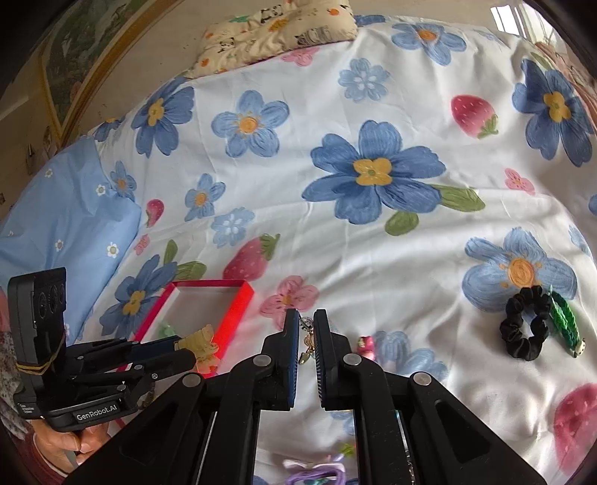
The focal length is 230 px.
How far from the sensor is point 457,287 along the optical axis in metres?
0.20

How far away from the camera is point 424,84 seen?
1.078 ft

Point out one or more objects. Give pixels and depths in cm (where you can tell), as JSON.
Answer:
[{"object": "blue pillow", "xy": [60, 224]}, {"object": "floral sheet", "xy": [336, 239], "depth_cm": 33.3}, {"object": "beaded bracelet", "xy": [306, 337]}, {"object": "black scrunchie", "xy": [523, 328]}, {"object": "purple hair tie", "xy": [317, 473]}, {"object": "patterned pillow", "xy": [277, 33]}]

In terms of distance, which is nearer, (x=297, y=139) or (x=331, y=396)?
(x=331, y=396)

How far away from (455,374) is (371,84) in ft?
1.69

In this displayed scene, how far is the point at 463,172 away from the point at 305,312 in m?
0.38

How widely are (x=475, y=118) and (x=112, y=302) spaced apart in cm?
99.7

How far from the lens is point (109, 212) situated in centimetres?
59.6

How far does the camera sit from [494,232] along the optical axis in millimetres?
238

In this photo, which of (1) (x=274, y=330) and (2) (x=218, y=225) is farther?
(2) (x=218, y=225)

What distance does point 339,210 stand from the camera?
388 mm

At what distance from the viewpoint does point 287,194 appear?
0.47m

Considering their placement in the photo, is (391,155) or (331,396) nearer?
(331,396)

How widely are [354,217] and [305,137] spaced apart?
0.746ft

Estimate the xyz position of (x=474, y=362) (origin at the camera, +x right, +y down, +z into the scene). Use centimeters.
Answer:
(15.7, 9.7, 14.9)

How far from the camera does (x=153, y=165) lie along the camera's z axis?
21.55 inches

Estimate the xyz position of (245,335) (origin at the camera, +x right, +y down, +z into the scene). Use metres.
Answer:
(-0.073, 0.102, 0.275)

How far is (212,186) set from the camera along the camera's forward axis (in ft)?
1.78
